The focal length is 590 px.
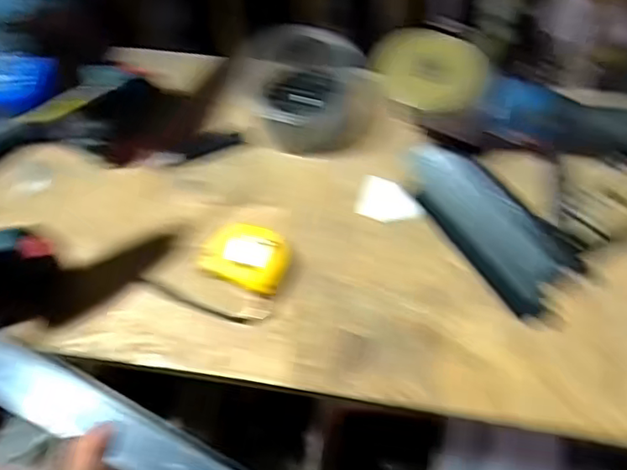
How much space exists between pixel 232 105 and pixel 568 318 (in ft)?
1.36

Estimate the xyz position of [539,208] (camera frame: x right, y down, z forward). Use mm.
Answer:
(232, -27, 607)

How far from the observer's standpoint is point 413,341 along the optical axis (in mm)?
567

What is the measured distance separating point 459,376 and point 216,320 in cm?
23.9

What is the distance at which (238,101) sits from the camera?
0.66m

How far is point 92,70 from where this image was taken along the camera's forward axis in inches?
25.14

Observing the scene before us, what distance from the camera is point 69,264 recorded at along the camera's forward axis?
1.976ft

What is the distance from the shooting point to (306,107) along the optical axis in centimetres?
66.2

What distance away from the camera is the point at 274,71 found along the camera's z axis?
0.66 metres

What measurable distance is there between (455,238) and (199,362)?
0.28 meters

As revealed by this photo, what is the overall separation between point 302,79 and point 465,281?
0.927 ft

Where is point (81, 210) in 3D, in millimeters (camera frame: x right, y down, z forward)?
(-247, -26, 633)

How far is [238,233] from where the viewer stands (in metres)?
0.57

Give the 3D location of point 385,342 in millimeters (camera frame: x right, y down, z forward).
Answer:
(69, 102, 564)

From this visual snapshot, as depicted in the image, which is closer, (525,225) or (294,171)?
(525,225)

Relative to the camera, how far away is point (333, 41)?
2.079 feet

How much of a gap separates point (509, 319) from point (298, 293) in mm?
208

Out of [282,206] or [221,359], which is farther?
[282,206]

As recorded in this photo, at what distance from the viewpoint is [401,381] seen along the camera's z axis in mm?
560

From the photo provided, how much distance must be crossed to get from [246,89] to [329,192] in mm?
150
